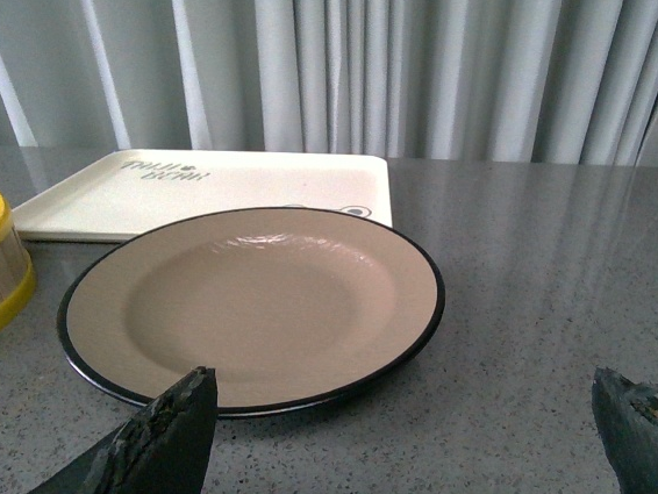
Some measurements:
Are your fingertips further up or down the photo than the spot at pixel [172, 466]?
up

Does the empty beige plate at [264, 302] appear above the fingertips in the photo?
yes

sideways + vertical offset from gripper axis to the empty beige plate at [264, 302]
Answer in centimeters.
left by 7.4 cm, down by 10.8 cm

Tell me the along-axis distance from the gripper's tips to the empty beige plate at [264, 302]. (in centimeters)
19.6 cm

